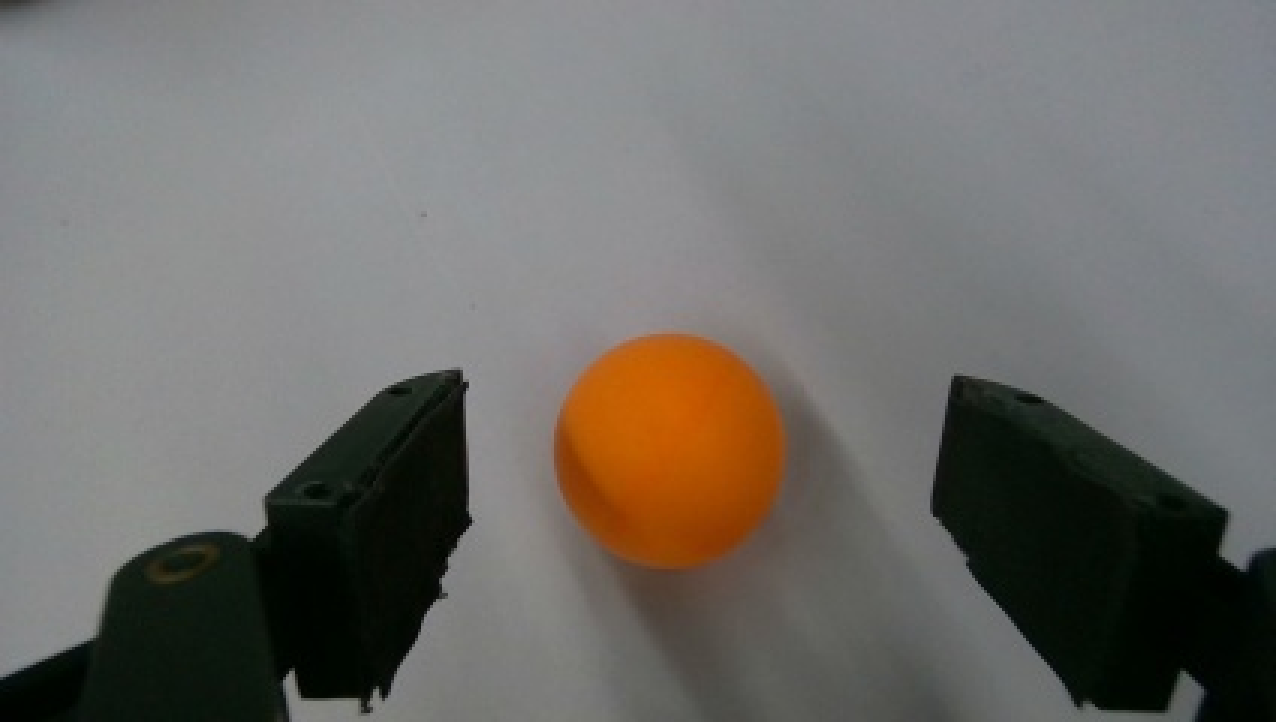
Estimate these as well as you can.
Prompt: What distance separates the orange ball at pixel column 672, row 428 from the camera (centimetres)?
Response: 9.9 cm

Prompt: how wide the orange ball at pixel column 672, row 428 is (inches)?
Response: 1.5 in

